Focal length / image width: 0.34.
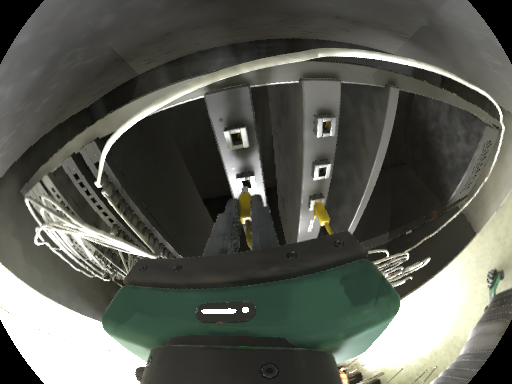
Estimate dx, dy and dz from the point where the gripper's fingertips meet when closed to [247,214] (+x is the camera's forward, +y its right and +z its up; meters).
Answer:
(-0.023, 0.002, -0.006)

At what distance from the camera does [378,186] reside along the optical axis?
78.7cm

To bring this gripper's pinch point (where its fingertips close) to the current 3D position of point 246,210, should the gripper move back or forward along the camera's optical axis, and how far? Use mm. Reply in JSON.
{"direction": "back", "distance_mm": 19}

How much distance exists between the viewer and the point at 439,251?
430mm

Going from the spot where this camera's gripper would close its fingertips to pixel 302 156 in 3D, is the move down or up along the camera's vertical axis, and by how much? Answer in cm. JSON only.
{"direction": "up", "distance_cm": 5.9}

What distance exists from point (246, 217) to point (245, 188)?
40 mm

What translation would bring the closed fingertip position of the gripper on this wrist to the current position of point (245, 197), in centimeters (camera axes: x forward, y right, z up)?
(-0.6, 0.0, 1.0)

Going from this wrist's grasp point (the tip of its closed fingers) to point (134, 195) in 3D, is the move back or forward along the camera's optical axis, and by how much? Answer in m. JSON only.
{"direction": "forward", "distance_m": 0.037}

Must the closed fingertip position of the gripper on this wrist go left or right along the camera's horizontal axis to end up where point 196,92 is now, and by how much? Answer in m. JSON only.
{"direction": "left", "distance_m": 0.048}

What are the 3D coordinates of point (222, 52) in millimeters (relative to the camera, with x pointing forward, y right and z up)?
(452, -116, 483)

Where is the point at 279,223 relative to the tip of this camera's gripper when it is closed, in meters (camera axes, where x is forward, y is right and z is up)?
(0.542, 0.111, -0.119)

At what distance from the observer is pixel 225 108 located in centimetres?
15.1

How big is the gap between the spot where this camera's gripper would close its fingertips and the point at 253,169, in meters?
0.047

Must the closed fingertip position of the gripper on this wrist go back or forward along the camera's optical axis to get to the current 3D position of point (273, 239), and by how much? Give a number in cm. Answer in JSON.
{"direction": "back", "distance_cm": 8.8}

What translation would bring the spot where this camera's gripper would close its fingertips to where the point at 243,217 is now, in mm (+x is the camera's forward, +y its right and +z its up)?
(-22, -1, -8)

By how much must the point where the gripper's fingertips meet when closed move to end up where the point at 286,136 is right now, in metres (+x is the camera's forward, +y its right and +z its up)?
(0.081, 0.060, 0.106)

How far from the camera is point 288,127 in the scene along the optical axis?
0.784 ft

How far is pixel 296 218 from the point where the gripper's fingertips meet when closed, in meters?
0.151
